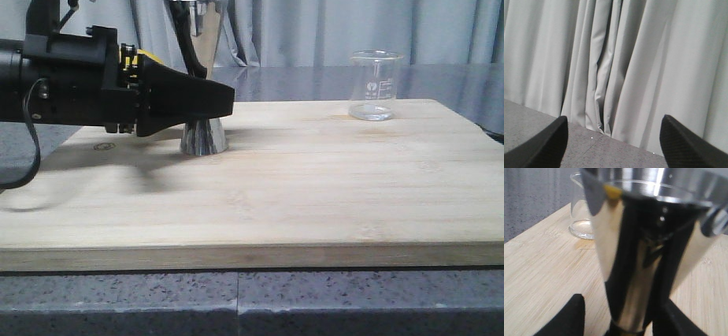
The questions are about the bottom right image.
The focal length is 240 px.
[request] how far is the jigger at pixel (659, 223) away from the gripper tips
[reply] 0.072 m.
